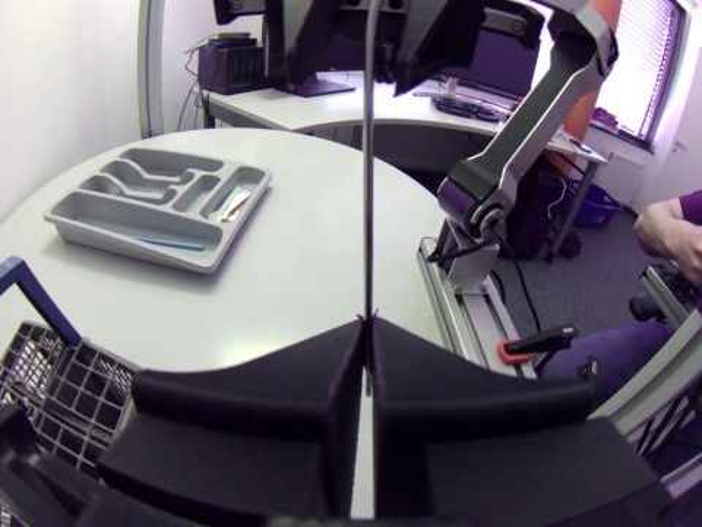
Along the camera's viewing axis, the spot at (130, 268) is 40.5 centimetres out.
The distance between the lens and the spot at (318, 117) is 101.3 centimetres.
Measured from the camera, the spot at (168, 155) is 58.8 centimetres away.
